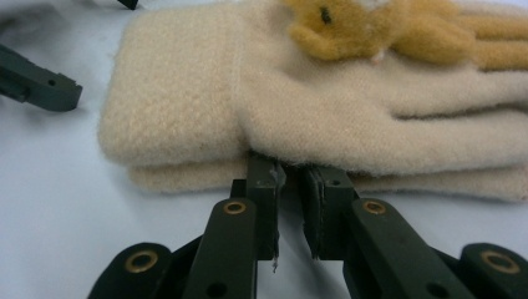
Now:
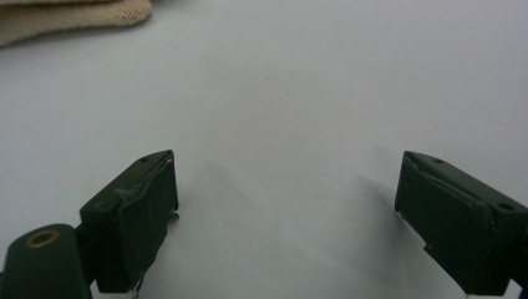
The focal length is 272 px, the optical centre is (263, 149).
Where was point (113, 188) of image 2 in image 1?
on the gripper
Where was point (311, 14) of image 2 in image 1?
out of view
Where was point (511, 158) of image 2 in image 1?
out of view
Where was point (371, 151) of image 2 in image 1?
out of view
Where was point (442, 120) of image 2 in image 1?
out of view
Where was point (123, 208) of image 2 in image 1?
on the gripper
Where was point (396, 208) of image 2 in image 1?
on the gripper
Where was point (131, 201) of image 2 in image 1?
on the gripper
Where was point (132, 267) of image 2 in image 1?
on the gripper
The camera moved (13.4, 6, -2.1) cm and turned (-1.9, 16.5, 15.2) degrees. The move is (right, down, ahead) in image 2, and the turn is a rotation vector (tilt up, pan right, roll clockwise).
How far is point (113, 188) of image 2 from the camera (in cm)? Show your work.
In image 1: it moves with the camera, so can't triangulate
Estimated depth ≈ 6.6 cm
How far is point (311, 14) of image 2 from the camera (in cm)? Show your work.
In image 1: out of view, so can't triangulate
Estimated depth ≈ 16.6 cm
